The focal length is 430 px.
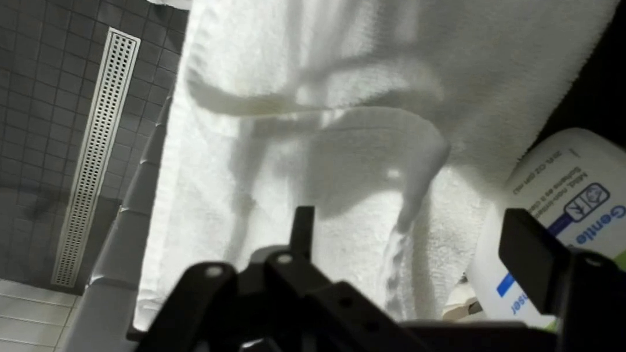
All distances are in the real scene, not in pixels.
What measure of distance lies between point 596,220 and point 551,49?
0.07 m

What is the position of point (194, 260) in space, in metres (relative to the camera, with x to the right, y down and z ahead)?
(-0.061, 0.044, 0.224)

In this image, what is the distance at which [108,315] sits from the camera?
0.27 metres

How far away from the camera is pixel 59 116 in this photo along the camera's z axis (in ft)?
3.89

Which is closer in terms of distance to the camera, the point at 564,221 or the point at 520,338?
the point at 520,338

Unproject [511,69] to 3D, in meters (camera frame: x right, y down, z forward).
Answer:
(0.082, -0.044, 0.171)

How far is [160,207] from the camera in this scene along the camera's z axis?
0.21 metres

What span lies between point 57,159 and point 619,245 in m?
1.39

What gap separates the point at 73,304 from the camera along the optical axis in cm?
151.8

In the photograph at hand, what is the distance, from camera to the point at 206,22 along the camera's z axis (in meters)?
0.15

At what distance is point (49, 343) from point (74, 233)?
349 millimetres

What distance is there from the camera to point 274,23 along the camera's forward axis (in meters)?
0.15

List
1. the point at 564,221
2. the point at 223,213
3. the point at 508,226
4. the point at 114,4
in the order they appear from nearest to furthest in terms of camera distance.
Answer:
the point at 508,226, the point at 564,221, the point at 223,213, the point at 114,4

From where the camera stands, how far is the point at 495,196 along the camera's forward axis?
0.706 ft

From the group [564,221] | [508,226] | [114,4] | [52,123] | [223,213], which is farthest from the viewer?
[52,123]

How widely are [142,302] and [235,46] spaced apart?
15.0 cm

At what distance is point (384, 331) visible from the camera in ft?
0.27

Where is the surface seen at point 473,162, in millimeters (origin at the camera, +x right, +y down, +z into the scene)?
(75, -6, 196)

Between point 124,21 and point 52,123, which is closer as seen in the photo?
point 124,21

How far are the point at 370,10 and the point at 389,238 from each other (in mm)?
92

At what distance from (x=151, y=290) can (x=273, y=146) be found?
12.1 cm

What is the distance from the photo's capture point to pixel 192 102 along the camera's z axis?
163mm
